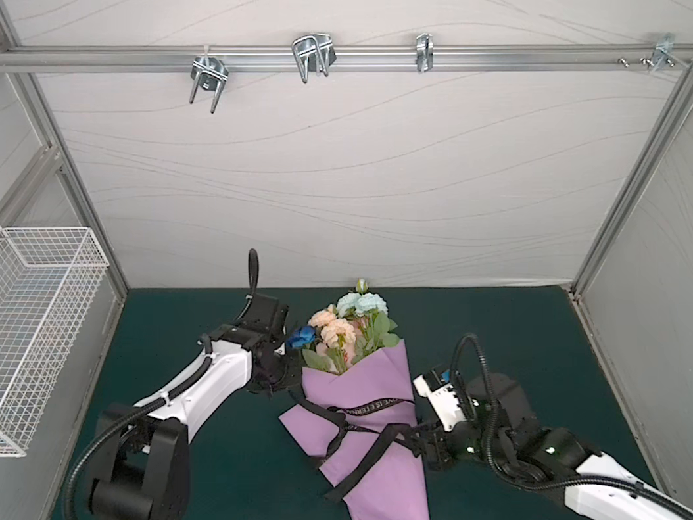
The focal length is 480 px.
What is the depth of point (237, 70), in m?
0.867
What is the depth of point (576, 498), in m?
0.543
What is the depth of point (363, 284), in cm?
117.1
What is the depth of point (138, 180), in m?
1.028
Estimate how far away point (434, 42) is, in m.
0.779
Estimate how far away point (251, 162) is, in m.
1.002
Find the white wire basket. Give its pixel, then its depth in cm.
(5, 336), 72.7 cm
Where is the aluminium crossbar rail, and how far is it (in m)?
(2, 58), 0.789 m
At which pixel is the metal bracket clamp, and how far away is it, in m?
(425, 56), 0.801 m
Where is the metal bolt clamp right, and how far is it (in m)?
(663, 49), 0.783 m
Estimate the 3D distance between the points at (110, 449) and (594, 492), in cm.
51.4
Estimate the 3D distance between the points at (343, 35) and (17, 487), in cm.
96.9
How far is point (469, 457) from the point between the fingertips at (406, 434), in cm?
13.5
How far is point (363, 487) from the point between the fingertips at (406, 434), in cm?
14.0
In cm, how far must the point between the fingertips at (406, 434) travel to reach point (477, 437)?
15.3
